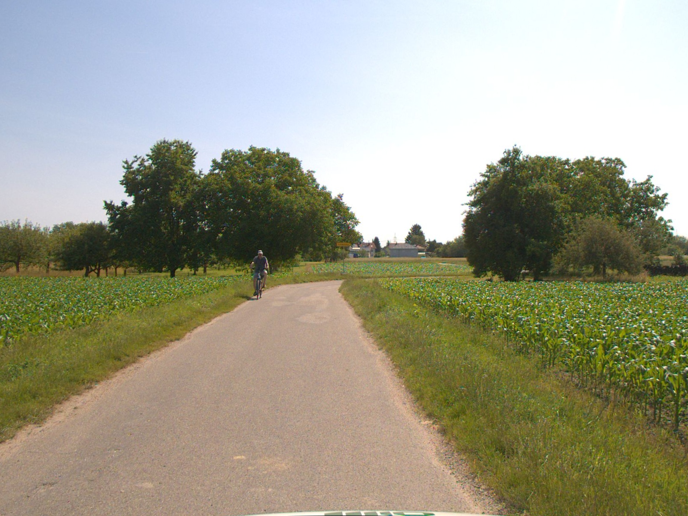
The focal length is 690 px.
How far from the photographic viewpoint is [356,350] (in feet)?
38.8

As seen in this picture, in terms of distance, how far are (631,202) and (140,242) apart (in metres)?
48.8

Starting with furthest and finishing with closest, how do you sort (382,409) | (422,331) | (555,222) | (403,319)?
(555,222) > (403,319) > (422,331) > (382,409)

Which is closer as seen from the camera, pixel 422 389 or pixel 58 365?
pixel 422 389

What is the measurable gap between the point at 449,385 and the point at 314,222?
189 ft

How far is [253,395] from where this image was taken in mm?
7843

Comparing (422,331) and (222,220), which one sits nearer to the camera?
(422,331)

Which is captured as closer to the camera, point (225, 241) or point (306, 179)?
point (225, 241)

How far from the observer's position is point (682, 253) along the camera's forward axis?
72521 mm

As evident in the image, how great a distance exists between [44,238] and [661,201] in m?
61.7

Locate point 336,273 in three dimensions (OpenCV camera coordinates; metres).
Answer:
(-0.70, 1.26, 60.51)

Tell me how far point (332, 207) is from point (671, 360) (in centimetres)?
6323

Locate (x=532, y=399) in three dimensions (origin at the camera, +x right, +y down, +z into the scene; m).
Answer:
(1.69, 1.20, 6.23)

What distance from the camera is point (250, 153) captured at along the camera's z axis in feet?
234

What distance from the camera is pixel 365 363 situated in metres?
10.4

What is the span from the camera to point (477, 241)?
181ft

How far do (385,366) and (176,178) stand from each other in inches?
2415

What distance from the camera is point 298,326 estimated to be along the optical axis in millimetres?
15817

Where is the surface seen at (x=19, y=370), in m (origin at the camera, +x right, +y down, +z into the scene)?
(-4.08, 1.34, 8.72)

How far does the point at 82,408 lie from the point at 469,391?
4.12 metres

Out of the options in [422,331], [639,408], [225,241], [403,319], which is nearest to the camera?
[639,408]

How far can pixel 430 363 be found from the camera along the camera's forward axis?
8.97 metres

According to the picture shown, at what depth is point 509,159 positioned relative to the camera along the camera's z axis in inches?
2117
